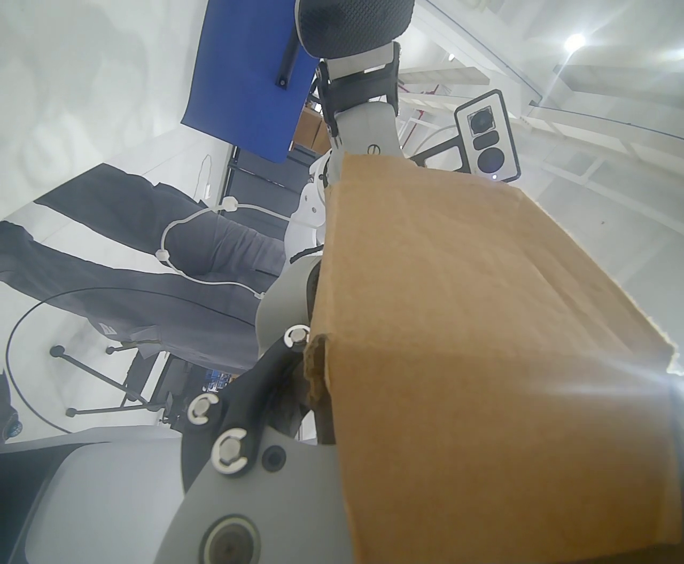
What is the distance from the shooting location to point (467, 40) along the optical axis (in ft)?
13.579

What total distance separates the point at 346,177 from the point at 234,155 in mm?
4231

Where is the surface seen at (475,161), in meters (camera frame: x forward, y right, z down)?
(0.197, 0.114, -0.095)

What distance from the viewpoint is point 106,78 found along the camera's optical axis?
7.94 inches

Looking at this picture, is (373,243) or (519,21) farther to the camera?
(519,21)

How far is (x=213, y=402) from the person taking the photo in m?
0.072

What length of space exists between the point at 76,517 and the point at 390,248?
421 millimetres

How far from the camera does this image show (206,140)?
2776 mm

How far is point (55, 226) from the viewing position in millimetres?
1047

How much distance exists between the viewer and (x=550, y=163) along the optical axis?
15.144ft

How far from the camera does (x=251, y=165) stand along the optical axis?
3.605 m

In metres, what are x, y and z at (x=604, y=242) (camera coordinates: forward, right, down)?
(3.723, 4.285, -0.623)

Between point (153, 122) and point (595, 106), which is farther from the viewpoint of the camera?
point (595, 106)

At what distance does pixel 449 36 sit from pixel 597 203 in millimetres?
3829

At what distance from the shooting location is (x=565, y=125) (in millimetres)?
4014

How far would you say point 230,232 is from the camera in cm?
77.5

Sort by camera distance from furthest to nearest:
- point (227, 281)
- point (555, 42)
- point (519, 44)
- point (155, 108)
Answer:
point (519, 44) > point (555, 42) > point (227, 281) > point (155, 108)

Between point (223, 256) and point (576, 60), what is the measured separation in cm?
620.6

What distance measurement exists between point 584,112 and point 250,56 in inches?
240.82

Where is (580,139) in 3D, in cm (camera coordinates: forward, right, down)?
(405.6, 429.1, -246.1)

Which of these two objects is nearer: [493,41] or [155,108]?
[155,108]

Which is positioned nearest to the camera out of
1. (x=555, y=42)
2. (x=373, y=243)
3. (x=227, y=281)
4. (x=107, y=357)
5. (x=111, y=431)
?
(x=373, y=243)
